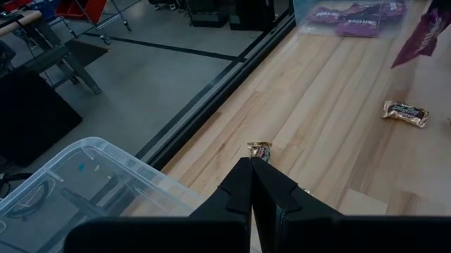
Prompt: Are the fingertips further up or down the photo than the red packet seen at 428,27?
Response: Down

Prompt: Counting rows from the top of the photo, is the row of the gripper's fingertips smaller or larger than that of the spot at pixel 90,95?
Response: Larger

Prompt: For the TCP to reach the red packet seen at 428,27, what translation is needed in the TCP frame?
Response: Right: 9.9 inches, up: 3.1 inches, forward: 8.9 inches

